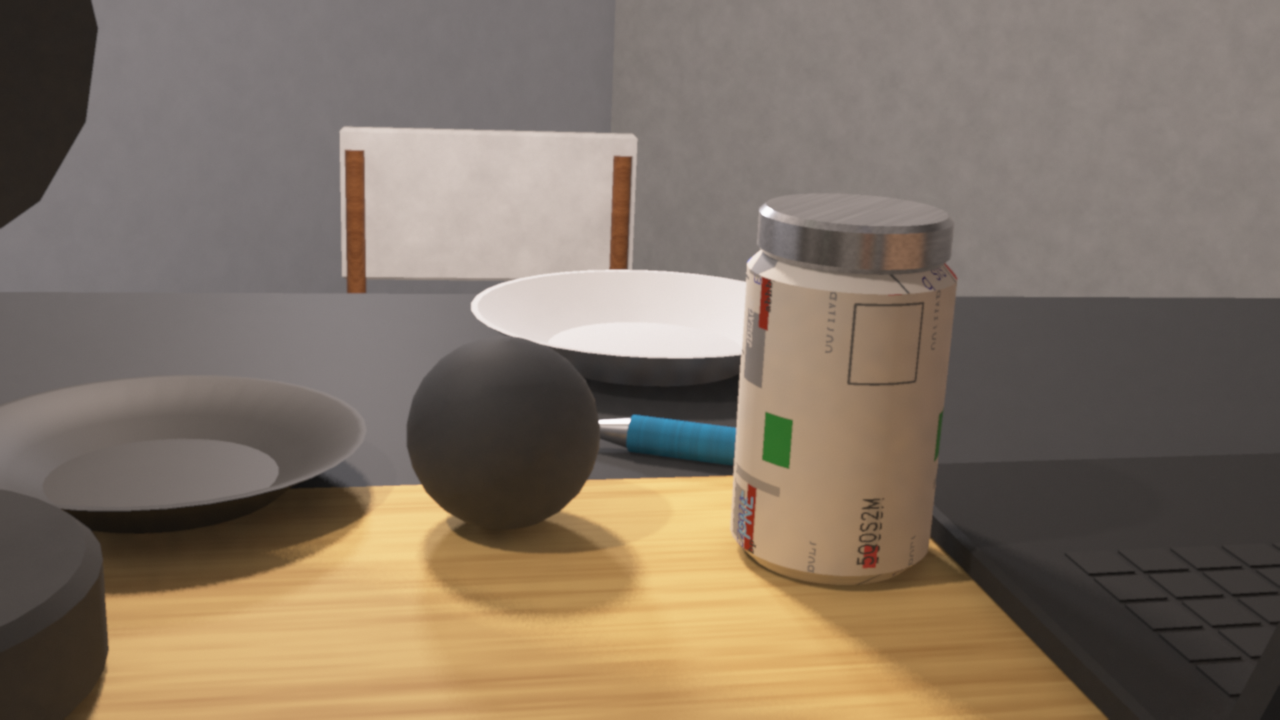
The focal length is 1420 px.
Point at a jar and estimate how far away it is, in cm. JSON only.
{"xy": [842, 385], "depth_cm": 43.6}
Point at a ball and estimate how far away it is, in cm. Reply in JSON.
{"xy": [503, 432], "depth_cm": 45.7}
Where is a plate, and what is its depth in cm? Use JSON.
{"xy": [626, 323], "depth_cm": 75.7}
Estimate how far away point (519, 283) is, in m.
0.75
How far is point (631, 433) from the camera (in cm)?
56.6
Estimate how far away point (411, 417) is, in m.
0.48
